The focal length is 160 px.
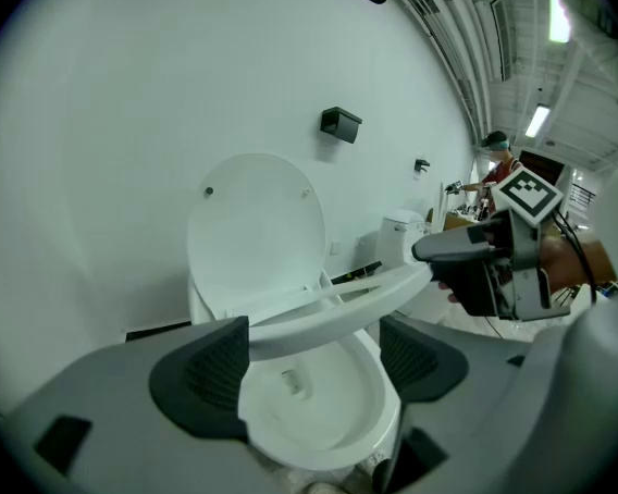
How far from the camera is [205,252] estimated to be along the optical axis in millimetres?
327

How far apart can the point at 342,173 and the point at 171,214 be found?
833 mm

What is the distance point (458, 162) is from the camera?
222.3 centimetres

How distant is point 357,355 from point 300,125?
88.3 centimetres

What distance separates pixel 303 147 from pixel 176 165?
0.518m

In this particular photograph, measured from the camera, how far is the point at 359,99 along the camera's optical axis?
691mm

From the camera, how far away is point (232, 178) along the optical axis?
330 mm

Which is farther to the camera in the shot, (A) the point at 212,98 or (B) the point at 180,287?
(B) the point at 180,287

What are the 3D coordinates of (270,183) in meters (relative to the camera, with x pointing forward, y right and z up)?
(0.384, -0.097, 0.158)

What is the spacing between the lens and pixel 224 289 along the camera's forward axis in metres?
0.370

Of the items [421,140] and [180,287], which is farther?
[421,140]

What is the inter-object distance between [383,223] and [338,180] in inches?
16.08

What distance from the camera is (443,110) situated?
4.136 feet

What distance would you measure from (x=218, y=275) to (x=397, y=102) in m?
1.478

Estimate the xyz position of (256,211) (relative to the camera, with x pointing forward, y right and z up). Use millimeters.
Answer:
(383, -129, 85)

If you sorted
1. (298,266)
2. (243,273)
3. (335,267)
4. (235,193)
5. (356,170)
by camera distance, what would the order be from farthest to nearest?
(335,267), (356,170), (298,266), (243,273), (235,193)

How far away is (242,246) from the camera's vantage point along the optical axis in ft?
1.248

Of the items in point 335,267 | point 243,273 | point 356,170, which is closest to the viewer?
point 243,273

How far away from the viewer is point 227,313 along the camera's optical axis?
0.376 meters

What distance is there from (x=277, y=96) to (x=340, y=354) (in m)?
0.958

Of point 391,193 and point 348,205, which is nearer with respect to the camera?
point 348,205

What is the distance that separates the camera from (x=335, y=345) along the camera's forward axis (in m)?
0.466

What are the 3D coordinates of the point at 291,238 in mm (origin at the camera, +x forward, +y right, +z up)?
(453, -50, 23)
